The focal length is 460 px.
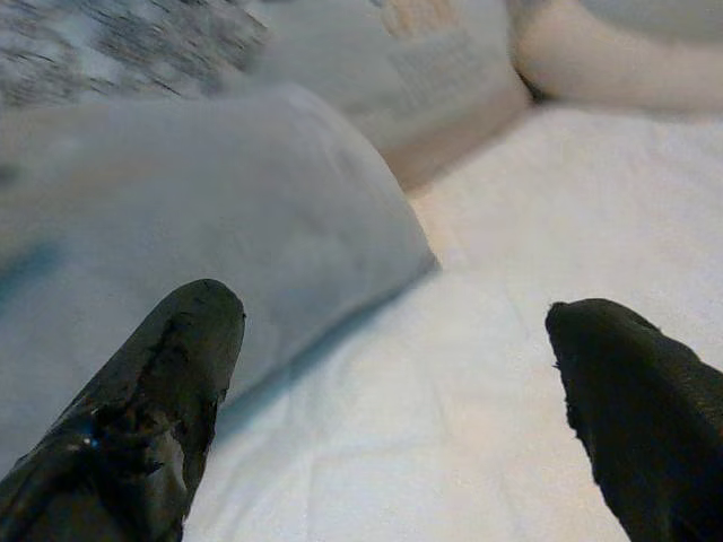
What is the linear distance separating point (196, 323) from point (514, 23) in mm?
1052

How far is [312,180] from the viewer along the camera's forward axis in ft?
1.168

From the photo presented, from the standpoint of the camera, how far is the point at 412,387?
0.331 metres

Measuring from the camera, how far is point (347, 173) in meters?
0.388

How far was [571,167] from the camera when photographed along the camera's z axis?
0.656 metres

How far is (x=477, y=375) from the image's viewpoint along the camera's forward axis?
0.336 meters

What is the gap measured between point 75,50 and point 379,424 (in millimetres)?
348

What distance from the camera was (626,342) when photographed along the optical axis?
0.252ft

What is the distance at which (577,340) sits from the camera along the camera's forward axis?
91mm

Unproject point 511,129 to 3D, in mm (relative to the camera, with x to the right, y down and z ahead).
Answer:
(273, -249, 820)

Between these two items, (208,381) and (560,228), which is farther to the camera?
(560,228)

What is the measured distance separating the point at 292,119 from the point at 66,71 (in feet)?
0.546

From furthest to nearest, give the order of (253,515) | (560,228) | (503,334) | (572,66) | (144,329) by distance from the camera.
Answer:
1. (572,66)
2. (560,228)
3. (503,334)
4. (253,515)
5. (144,329)

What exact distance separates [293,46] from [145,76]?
0.166 meters

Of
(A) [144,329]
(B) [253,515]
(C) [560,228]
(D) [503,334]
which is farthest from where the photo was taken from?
(C) [560,228]

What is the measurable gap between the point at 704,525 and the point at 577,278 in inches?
15.95

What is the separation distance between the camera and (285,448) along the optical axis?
29.6 centimetres

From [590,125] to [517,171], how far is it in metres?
0.263

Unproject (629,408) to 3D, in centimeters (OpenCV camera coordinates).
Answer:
(4.5, 2.3, 7.5)

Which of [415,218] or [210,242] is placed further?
[415,218]

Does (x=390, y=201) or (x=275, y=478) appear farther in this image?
(x=390, y=201)

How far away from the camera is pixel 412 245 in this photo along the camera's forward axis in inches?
17.60

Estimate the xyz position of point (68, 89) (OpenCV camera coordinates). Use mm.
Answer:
(-214, -130, 333)
